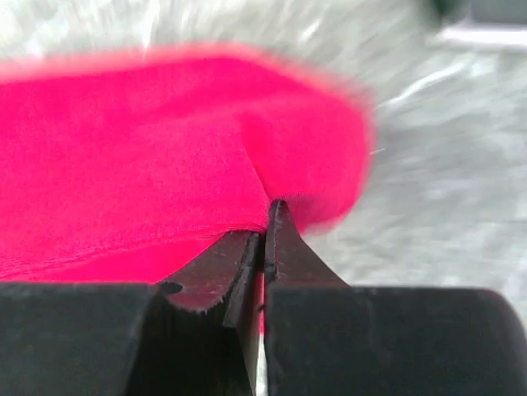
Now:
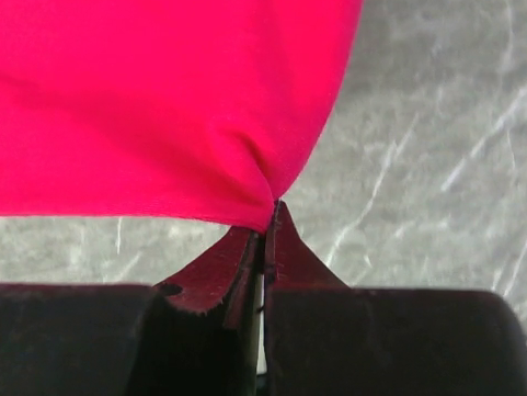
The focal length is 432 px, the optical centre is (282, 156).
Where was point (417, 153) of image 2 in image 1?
hidden
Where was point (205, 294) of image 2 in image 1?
on the gripper
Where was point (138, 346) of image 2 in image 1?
on the gripper
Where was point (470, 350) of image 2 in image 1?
on the gripper
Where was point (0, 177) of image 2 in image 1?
hidden
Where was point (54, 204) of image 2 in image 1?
hidden
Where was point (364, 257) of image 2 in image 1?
out of view
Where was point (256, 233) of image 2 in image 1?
on the gripper
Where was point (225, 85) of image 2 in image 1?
hidden
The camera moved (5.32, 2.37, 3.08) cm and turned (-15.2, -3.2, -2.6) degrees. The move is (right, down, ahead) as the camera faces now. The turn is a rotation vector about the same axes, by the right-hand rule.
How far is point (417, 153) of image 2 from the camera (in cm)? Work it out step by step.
Match in image 1: hidden, so can't triangulate
Depth ~ 27.5 cm
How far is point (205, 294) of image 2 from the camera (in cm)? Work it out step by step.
Match in image 1: it moves with the camera, so can't triangulate
Depth ~ 7.1 cm
